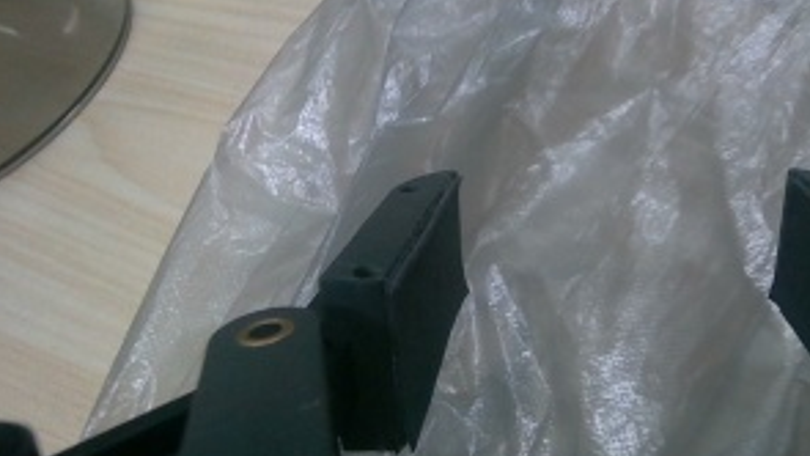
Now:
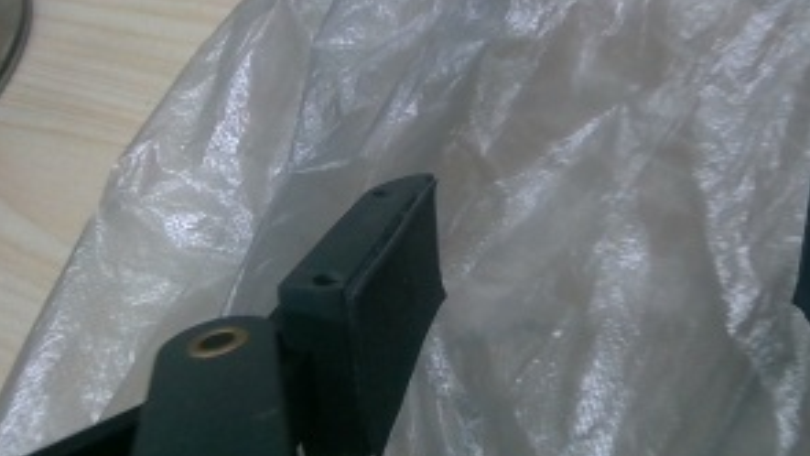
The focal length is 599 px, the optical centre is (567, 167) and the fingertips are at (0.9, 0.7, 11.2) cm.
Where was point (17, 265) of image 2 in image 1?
[129, 218]
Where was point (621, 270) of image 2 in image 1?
[654, 217]
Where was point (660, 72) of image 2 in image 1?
[686, 62]
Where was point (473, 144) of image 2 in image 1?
[527, 116]
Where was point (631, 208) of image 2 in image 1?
[661, 169]
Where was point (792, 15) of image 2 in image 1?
[799, 16]
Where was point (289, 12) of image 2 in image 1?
[367, 8]
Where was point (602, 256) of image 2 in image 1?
[637, 206]
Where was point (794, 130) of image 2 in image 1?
[801, 112]
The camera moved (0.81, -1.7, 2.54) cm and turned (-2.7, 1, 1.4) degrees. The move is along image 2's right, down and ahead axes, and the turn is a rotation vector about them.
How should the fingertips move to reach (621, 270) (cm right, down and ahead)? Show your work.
In image 1: (654, 217)
Lens distortion: small
Without the rotation = (654, 217) rotated by (2.7, -1, -1.4) degrees = (644, 187)
Disparity in y = 187 - 270 = -83 px
Pixels from centre = 187 - 167 = 20 px
Depth = (focal length * move down - pixels from centre * move ahead) / disparity = (599 * (-1.7) - 20 * 2.54) / (-83) = (-1018.3 - 50.8) / (-83) = -1069.1 / (-83) = 12.9 cm
Right of the camera = (x - centre x) * depth / focal length = (621 - 567) * 12.9 / 599 = 1.2 cm
Down from the camera = (y - centre y) * depth / focal length = (270 - 167) * 12.9 / 599 = 2.2 cm
Offset = (right, down, depth) - fingertips = (1.2, 2.2, 12.9) - (0.9, 0.7, 11.2) = (0.3, 1.5, 1.7) cm
Would closing now pinch that exact spot? no
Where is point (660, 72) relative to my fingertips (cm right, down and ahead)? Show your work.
In image 1: (686, 62)
Lens distortion: small
Without the rotation = (686, 62) rotated by (2.7, -1, -1.4) degrees = (673, 30)
Disparity in y = 30 - 72 = -42 px
Pixels from centre = 30 - 167 = -137 px
Depth = (focal length * move down - pixels from centre * move ahead) / disparity = (599 * (-1.7) - (-137) * 2.54) / (-42) = (-1018.3 - (-347.98)) / (-42) = -670.32 / (-42) = 16.0 cm
Right of the camera = (x - centre x) * depth / focal length = (660 - 567) * 16.0 / 599 = 2.5 cm
Down from the camera = (y - centre y) * depth / focal length = (72 - 167) * 16.0 / 599 = -2.5 cm
Offset = (right, down, depth) - fingertips = (2.5, -2.5, 16.0) - (0.9, 0.7, 11.2) = (1.6, -3.2, 4.8) cm
Would closing now pinch that exact spot? no
